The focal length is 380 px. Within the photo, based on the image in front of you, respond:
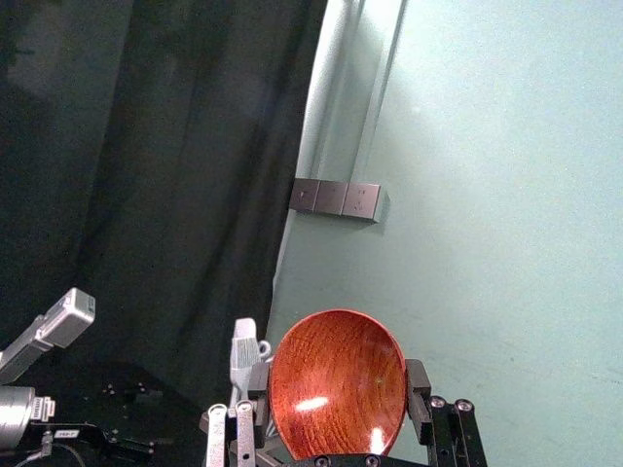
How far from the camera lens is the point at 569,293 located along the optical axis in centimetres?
70.2

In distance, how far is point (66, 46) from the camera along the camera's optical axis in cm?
67.9

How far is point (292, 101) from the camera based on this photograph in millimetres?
1033

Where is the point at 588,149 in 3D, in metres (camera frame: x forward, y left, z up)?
(0.724, -0.530, 0.163)

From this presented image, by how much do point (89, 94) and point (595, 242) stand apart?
38.39 inches

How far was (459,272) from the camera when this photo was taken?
0.809 m

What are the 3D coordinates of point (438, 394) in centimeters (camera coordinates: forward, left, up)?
(79.5, -26.6, -33.5)

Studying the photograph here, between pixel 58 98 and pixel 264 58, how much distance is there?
1.587 feet

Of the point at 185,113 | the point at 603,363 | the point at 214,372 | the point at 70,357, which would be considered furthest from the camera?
the point at 214,372

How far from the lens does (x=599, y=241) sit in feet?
2.267

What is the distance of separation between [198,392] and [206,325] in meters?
0.174

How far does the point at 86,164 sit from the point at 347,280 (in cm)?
61.2

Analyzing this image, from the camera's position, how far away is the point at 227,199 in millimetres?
930

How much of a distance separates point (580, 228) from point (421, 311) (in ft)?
1.124

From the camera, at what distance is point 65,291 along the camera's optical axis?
72.2 cm

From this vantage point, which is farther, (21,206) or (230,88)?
(230,88)

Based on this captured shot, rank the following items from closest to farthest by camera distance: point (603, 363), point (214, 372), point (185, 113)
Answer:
1. point (603, 363)
2. point (185, 113)
3. point (214, 372)

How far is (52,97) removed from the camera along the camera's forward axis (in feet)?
2.206

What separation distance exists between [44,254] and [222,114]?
0.473 metres

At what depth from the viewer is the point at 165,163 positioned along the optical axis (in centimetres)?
82.9

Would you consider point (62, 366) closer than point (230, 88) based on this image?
Yes

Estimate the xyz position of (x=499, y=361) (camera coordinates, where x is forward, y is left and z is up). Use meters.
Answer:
(0.744, -0.370, -0.249)

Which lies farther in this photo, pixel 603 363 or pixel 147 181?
pixel 147 181
